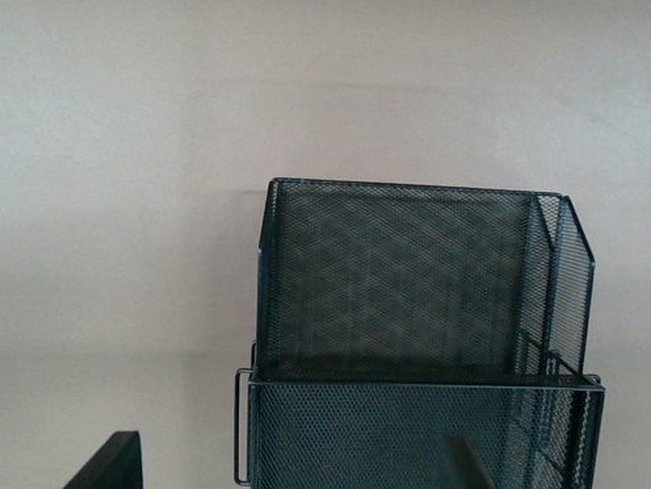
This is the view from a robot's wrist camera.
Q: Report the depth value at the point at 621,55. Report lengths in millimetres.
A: Roughly 472 millimetres.
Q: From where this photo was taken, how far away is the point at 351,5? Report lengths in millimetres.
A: Roughly 459 millimetres.
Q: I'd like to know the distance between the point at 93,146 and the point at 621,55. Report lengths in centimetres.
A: Roughly 49.3 centimetres.
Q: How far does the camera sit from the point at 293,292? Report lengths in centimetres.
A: Roughly 48.3 centimetres.
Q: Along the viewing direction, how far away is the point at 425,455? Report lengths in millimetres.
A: Roughly 506 millimetres.
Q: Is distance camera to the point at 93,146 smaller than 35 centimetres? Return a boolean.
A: False
